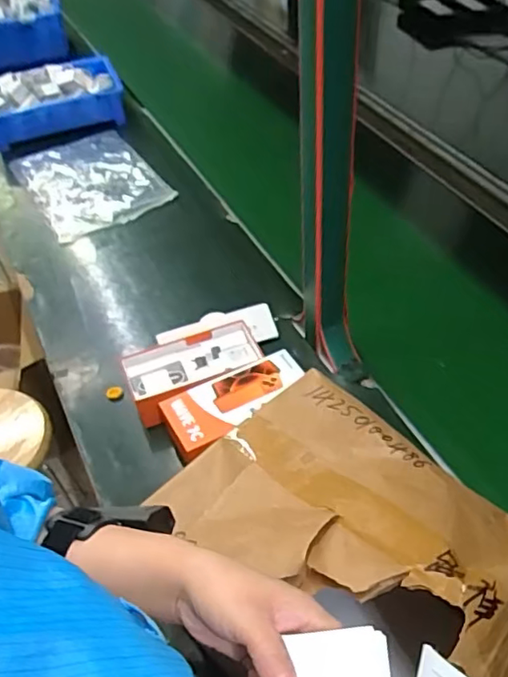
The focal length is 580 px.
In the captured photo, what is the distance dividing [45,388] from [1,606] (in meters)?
1.272

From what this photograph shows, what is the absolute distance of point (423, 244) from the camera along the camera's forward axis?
3.668ft

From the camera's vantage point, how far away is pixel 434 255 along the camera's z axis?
43.51 inches

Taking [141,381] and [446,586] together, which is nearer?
[446,586]

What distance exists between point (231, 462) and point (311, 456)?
0.074 m

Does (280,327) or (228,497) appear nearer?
(228,497)

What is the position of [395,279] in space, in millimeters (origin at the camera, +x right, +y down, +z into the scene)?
(268, -88, 1110)

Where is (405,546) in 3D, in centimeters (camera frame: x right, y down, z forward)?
(11.6, 16.0, 40.3)

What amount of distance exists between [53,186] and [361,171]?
610 millimetres

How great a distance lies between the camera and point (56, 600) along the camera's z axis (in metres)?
0.245

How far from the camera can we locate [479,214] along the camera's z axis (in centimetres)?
114.0

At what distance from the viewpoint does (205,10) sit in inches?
82.02

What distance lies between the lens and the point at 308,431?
53.7 centimetres

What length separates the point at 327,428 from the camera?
53.6 cm

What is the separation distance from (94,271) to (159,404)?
1.349ft

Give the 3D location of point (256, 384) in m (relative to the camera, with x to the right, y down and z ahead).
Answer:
(0.007, 0.070, 0.742)

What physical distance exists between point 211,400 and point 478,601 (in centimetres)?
43.4

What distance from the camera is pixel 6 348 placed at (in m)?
1.603

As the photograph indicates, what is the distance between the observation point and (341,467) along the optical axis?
19.35 inches

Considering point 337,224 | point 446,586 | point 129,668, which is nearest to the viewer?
point 129,668

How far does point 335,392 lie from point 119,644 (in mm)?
374

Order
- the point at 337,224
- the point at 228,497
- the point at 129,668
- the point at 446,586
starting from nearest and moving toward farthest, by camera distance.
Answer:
1. the point at 129,668
2. the point at 446,586
3. the point at 228,497
4. the point at 337,224

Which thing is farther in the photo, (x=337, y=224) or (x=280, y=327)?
(x=280, y=327)
